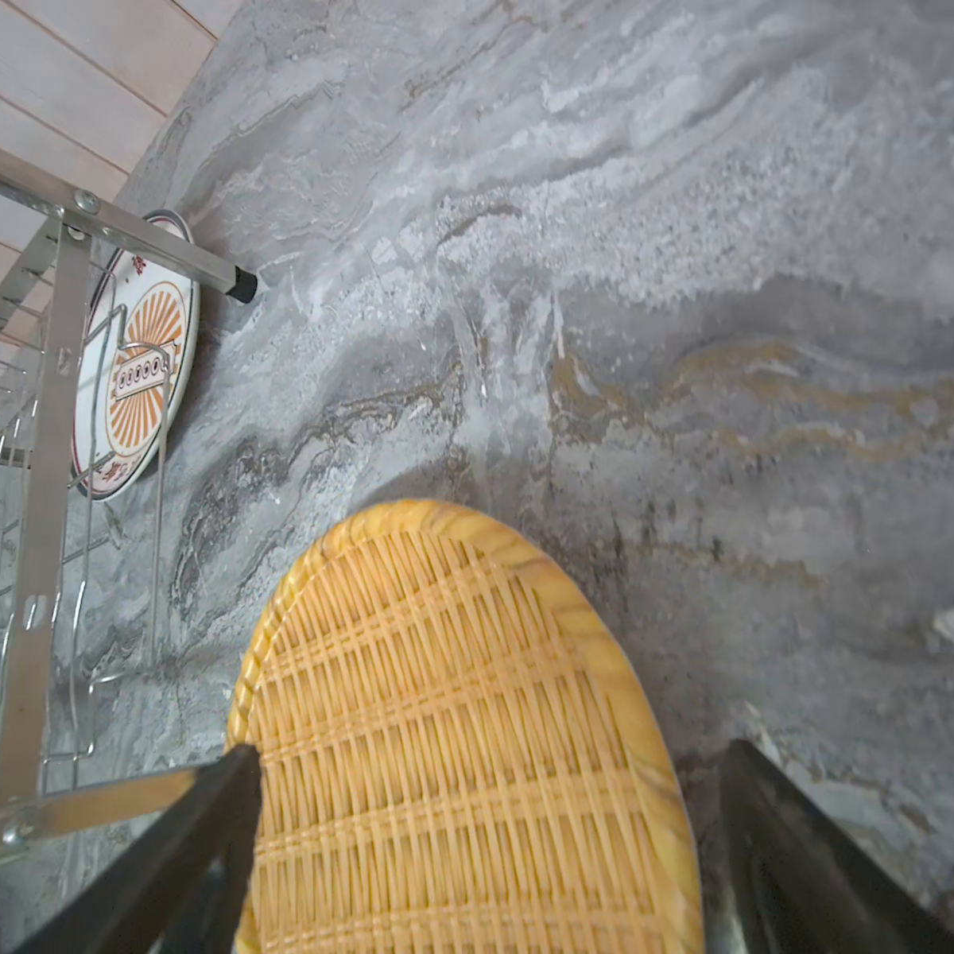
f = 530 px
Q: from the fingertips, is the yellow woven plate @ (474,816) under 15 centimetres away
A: Yep
